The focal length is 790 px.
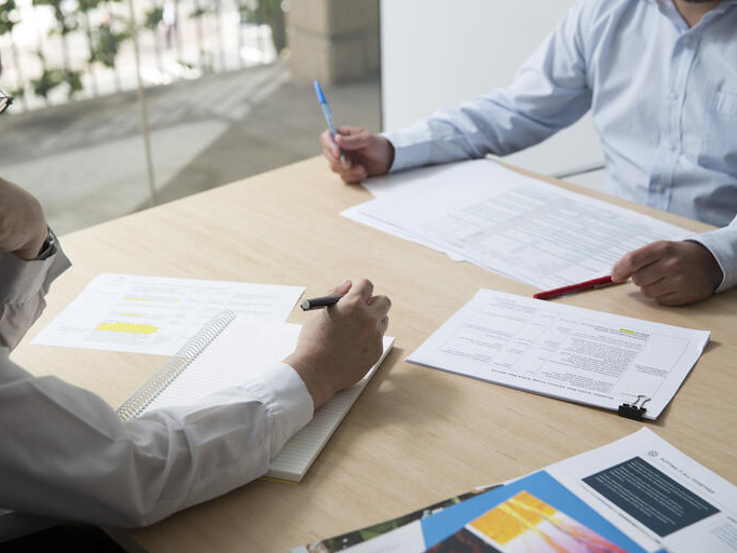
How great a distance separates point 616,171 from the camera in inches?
80.6

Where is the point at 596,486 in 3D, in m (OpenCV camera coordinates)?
(0.26, 0.24, 0.91)

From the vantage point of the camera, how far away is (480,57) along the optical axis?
131 inches

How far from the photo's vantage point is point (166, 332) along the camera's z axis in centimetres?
125

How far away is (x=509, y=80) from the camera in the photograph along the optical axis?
10.6 feet

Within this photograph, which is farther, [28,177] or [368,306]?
[28,177]

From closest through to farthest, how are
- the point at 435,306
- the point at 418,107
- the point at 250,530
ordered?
the point at 250,530, the point at 435,306, the point at 418,107

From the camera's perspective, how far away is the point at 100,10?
3.44m

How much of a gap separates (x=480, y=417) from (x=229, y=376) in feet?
1.17

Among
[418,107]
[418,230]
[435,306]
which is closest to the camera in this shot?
[435,306]

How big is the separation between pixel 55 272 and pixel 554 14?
2.28 meters

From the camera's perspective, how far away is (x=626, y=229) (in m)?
1.55

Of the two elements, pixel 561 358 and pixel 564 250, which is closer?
pixel 561 358

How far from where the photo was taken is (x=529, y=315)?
4.14 ft

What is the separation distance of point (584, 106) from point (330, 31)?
7.59ft

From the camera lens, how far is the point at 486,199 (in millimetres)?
1685

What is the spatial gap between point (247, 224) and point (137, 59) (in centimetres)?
233

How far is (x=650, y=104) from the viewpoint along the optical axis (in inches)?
74.9

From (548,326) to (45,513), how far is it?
76cm

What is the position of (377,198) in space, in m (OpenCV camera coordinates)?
(0.02, -0.17, 1.72)

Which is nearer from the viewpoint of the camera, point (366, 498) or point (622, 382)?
point (366, 498)

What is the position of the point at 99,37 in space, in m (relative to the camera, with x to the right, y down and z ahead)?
(-1.21, -1.08, 3.53)

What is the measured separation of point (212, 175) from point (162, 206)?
2431 millimetres
